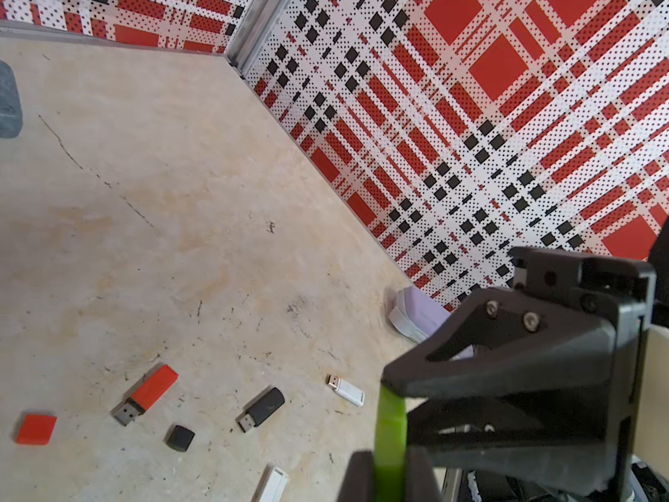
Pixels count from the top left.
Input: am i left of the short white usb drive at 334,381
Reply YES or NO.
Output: NO
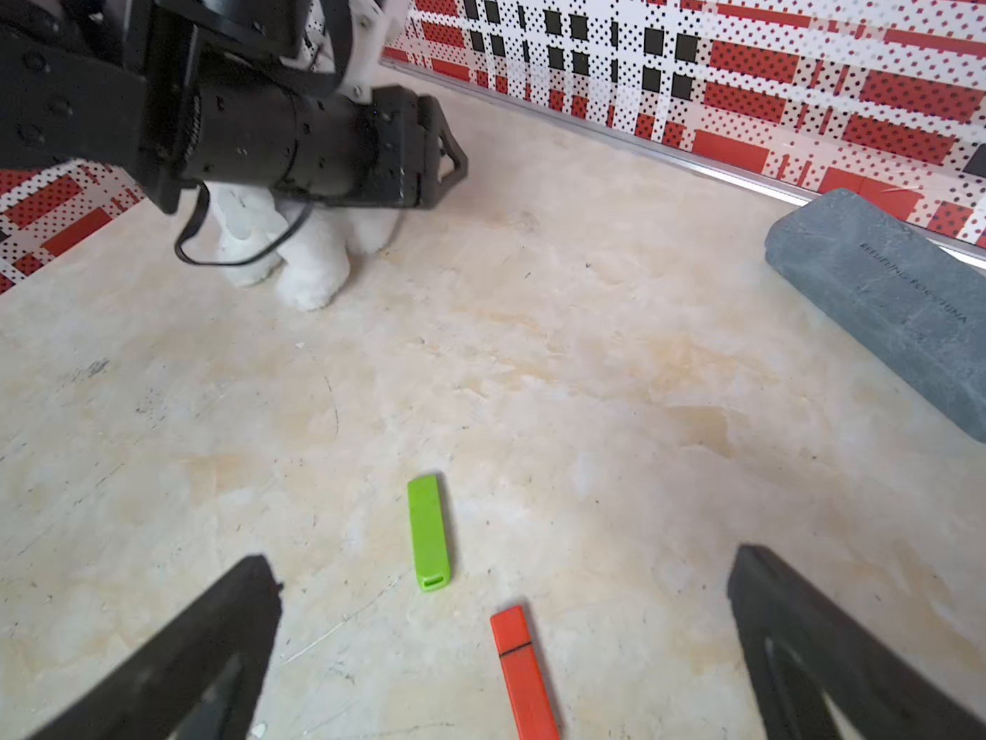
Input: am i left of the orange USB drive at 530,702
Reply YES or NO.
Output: YES
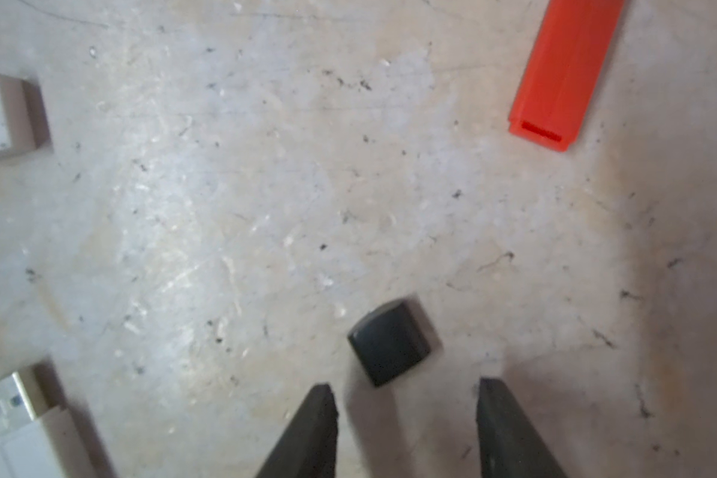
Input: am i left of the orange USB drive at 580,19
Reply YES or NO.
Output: YES
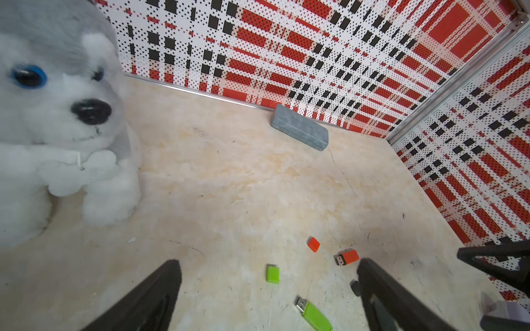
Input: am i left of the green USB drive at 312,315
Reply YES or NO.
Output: YES
